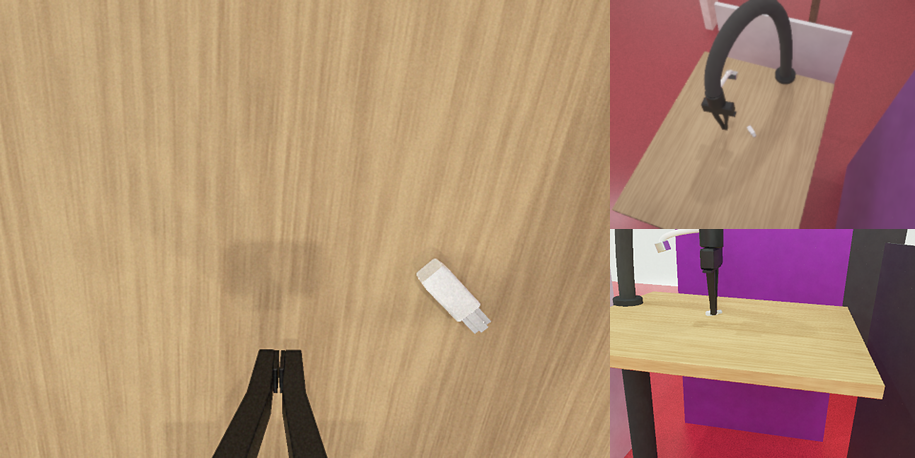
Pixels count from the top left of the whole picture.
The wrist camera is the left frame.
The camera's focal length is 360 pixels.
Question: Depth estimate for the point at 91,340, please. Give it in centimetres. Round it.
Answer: 21 centimetres from the camera.

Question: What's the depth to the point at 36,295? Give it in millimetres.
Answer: Around 196 millimetres.

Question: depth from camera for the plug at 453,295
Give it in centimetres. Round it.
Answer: I'd say 19 centimetres.

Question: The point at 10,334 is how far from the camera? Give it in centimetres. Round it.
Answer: Roughly 20 centimetres from the viewpoint.

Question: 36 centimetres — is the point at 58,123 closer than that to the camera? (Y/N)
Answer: Y

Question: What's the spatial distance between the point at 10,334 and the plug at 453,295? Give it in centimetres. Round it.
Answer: Estimated: 25 centimetres.

